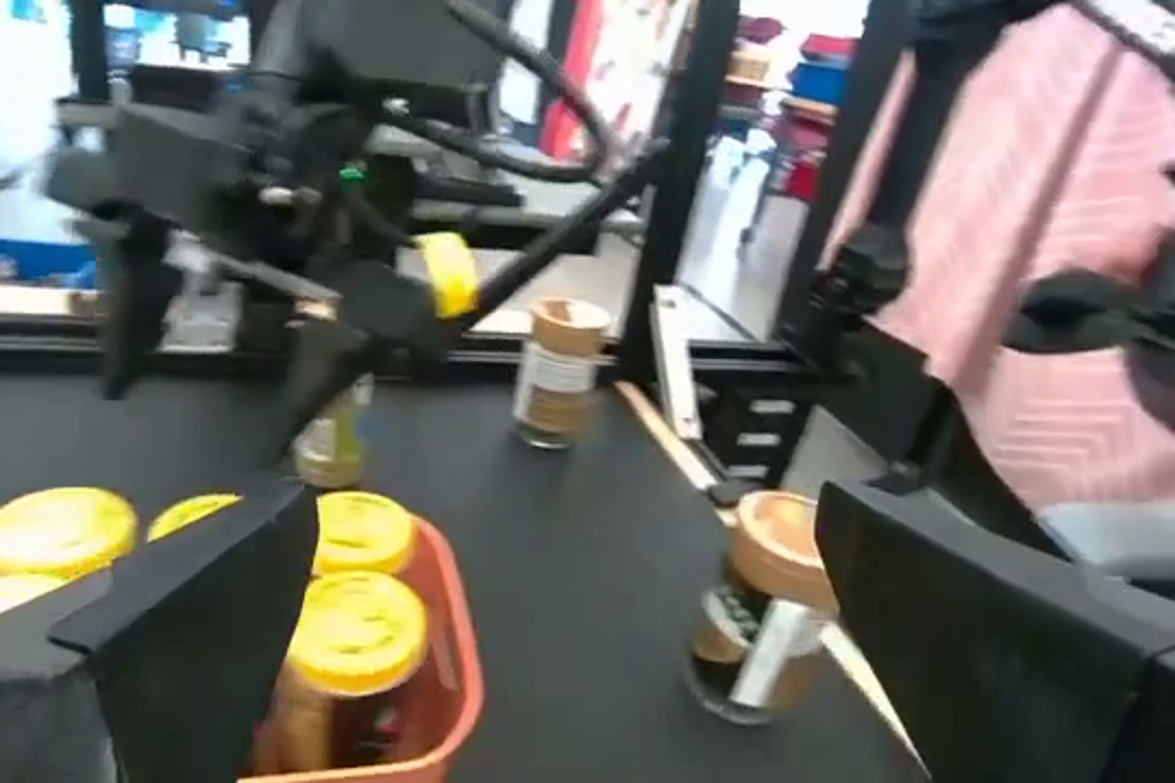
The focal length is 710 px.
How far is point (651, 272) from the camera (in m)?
0.678
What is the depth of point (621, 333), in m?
0.714
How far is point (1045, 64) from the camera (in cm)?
178.7
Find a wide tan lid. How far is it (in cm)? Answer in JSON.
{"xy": [780, 564], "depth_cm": 32.4}
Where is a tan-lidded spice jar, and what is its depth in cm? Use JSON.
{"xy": [769, 610], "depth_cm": 33.5}
